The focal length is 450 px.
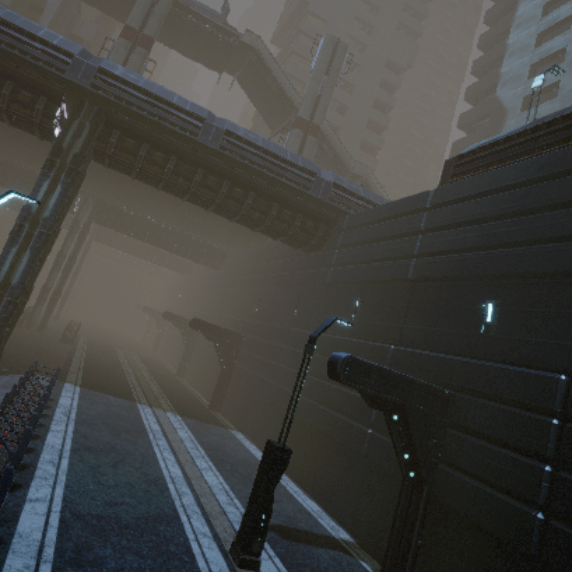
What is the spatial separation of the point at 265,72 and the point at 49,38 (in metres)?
21.1

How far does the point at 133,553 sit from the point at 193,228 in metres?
30.1

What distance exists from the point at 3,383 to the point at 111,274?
5927 centimetres

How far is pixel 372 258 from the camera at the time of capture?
18.7 meters

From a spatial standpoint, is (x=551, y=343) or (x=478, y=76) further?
(x=478, y=76)

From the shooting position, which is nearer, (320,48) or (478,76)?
(320,48)

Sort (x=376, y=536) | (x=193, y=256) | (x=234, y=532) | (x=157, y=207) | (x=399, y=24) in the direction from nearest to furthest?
(x=234, y=532), (x=376, y=536), (x=157, y=207), (x=193, y=256), (x=399, y=24)

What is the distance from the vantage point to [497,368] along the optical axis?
1178 centimetres

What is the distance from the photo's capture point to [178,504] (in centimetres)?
1212

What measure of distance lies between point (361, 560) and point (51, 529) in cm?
827

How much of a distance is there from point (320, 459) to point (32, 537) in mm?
11190

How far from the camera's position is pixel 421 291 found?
1561 cm

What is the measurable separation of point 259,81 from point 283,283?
65.7 ft

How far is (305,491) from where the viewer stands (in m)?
17.9

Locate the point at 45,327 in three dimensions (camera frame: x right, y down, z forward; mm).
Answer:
(-20683, 3393, 37755)

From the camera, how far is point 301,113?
33891 millimetres

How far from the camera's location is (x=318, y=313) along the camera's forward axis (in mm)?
21759

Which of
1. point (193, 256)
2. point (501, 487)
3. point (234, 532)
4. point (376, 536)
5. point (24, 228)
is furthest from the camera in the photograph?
point (193, 256)

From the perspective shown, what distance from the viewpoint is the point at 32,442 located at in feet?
41.0

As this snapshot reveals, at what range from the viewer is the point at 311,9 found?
168 ft

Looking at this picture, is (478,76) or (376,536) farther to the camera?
(478,76)

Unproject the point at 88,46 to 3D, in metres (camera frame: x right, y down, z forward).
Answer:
(-21.26, -25.81, 44.43)

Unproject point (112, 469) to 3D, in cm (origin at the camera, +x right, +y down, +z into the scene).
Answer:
(-486, 499, 1277)
